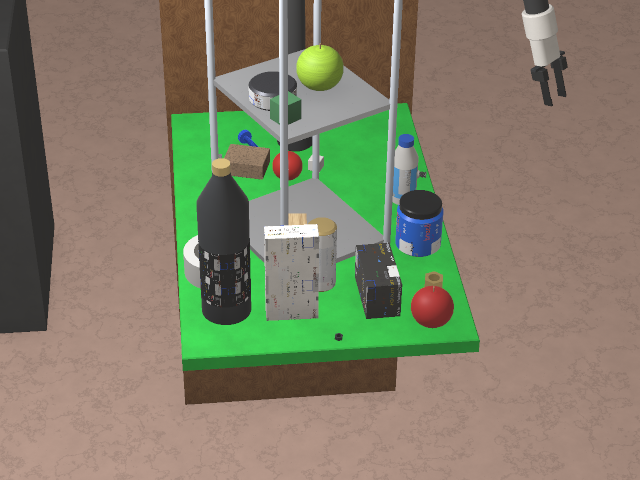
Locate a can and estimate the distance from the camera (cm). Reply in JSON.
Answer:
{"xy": [267, 88], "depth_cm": 242.5}

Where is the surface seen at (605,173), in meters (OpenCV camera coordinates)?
(0.895, -0.209, 4.375)

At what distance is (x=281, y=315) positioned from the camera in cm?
245.2

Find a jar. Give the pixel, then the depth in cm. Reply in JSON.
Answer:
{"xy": [419, 223], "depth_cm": 255.7}

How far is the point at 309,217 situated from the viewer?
8.823 ft

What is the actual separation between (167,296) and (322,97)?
4.963 ft

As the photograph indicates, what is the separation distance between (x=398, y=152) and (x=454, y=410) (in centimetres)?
103.6

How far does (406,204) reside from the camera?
257.1 cm

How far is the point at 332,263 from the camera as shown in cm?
249.1

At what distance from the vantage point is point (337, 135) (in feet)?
9.663

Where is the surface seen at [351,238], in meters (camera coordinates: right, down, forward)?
(0.060, -0.003, 2.636)

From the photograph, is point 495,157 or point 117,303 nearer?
point 117,303

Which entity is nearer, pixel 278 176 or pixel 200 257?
pixel 200 257

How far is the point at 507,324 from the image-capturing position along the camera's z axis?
3.783 meters

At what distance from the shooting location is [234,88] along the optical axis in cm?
249.3

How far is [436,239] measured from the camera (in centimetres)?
259.4

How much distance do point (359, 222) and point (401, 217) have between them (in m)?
0.129

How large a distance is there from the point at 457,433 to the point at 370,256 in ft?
3.566

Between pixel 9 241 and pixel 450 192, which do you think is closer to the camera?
pixel 9 241
